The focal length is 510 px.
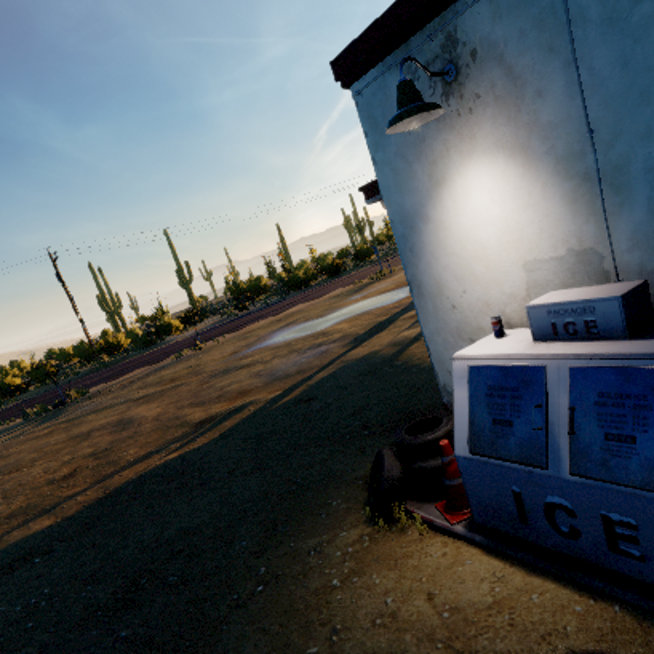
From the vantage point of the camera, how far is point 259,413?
11.4 m

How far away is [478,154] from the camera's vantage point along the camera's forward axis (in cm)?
415

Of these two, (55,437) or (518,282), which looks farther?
(55,437)

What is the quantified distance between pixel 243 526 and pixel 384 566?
247 cm

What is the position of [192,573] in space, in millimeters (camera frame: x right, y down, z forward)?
(-1519, 2808, 5665)

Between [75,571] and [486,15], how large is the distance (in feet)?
25.1

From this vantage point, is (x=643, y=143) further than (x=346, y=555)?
No

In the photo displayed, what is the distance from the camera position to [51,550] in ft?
25.8

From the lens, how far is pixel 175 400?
52.7ft

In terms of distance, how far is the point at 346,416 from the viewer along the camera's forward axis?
29.5ft

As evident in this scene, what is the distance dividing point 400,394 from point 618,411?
6253 millimetres

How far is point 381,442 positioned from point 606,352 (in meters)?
4.56

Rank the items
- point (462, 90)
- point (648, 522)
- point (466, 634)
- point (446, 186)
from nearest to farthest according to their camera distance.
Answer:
point (648, 522)
point (466, 634)
point (462, 90)
point (446, 186)

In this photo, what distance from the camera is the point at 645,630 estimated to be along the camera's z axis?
2818 millimetres

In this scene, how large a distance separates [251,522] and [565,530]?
13.3 feet

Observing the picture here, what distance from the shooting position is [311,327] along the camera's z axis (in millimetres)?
21376

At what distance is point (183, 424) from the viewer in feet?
41.8

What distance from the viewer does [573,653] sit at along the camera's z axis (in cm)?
286

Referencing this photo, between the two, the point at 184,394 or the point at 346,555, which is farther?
the point at 184,394

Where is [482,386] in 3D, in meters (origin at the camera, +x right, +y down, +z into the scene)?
(1.22, 0.47, 3.90)

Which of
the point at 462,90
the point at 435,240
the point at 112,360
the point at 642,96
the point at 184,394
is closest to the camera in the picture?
the point at 642,96

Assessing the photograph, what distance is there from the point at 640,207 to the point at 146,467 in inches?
381

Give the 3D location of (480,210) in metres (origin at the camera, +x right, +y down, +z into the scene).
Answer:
(1.29, -0.96, 4.31)
